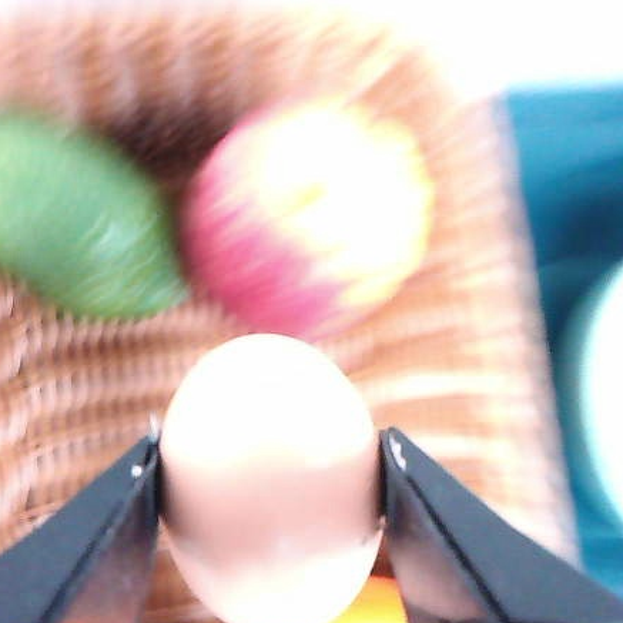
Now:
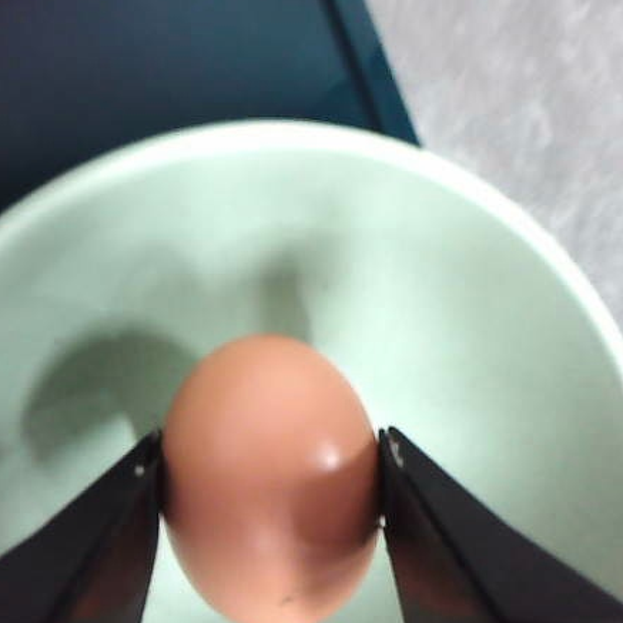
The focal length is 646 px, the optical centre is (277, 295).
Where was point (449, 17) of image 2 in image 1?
out of view
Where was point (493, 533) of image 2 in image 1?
on the gripper
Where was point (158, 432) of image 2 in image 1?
on the gripper
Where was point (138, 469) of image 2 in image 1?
on the gripper
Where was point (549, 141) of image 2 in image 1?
out of view
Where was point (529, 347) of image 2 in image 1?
out of view
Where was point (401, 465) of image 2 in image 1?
on the gripper
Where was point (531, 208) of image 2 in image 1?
out of view
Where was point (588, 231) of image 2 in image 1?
out of view
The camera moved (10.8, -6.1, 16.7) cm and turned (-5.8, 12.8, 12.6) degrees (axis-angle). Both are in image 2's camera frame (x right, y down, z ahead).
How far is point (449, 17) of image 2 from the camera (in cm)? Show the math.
Same point in image 1: out of view, so can't triangulate
Depth ~ 20.2 cm
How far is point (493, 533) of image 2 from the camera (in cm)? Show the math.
Same point in image 1: it moves with the camera, so can't triangulate
Depth ~ 8.8 cm
